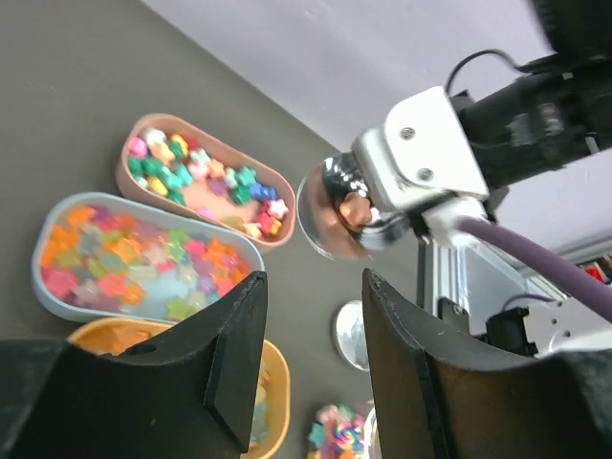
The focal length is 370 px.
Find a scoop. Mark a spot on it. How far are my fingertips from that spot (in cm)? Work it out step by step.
Where the fingertips would meet: pixel (313, 278), depth ≈ 14.9 cm
Scoop: pixel (345, 229), depth ≈ 21.5 cm
Forward = object depth - fingertip depth = 21.5 - 14.9 = 6.6 cm
Right of the fingertips ≈ 1.9 cm
Down from the fingertips ≈ -2.0 cm
Distance = sqrt(forward^2 + right^2 + down^2) = sqrt(6.6^2 + 1.9^2 + (-2.0)^2) = 7.2 cm
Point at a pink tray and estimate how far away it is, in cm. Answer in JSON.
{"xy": [198, 196], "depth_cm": 41.1}
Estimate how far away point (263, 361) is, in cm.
36.1
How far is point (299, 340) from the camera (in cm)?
42.6
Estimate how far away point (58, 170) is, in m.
0.341
